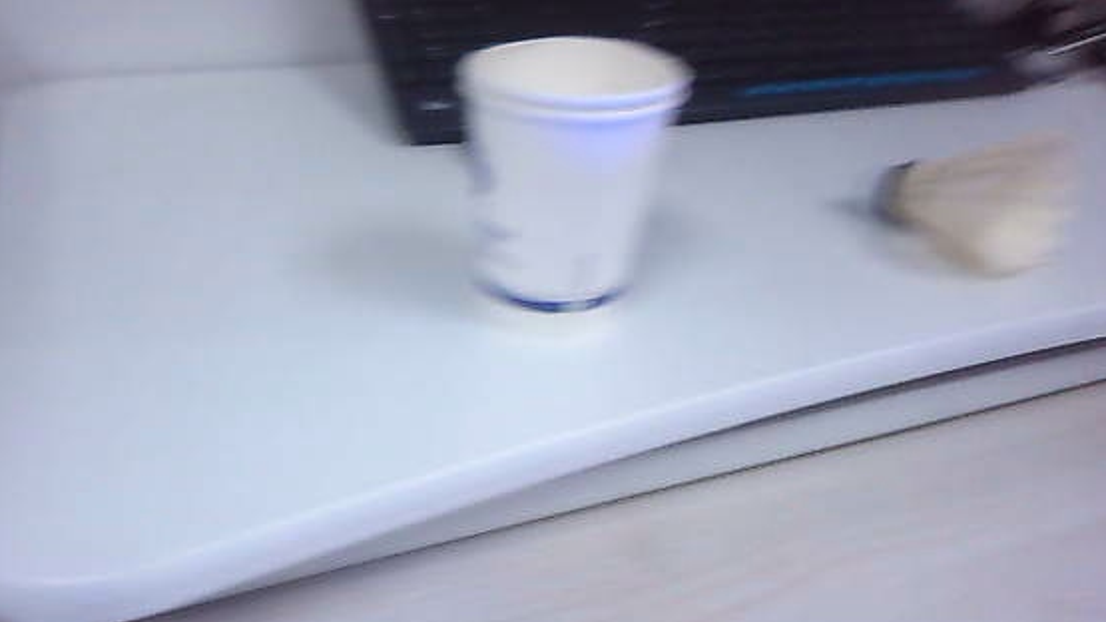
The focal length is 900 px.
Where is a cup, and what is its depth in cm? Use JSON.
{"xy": [566, 114], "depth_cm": 28.1}
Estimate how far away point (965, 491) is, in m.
0.365
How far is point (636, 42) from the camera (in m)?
0.568
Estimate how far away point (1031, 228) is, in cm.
39.1
